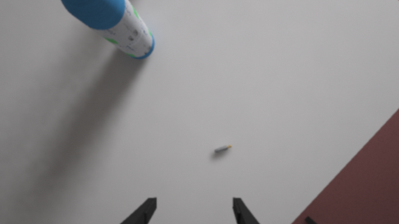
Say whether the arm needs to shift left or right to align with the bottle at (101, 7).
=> Left
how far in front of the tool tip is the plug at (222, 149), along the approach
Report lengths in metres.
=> About 0.212m
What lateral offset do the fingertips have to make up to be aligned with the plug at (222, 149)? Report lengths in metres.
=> 0.046m right
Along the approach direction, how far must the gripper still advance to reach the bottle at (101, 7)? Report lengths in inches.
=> About 2.2in
